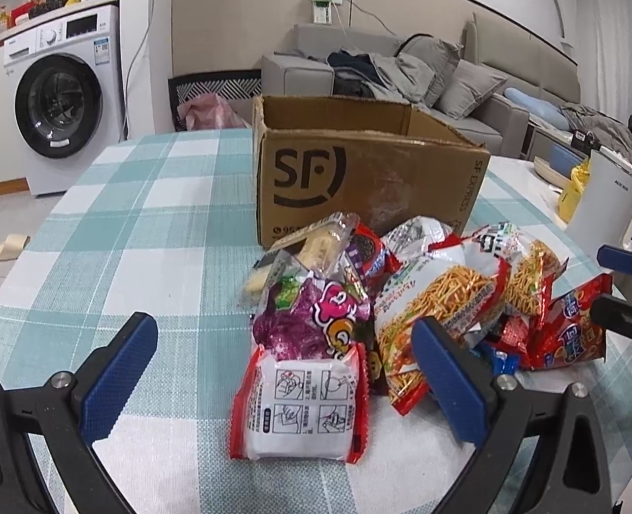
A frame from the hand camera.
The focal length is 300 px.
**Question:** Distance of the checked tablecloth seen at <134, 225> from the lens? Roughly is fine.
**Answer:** 329 mm.

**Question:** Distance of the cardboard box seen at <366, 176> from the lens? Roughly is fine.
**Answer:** 279 mm.

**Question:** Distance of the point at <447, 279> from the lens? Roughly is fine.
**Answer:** 171 mm.

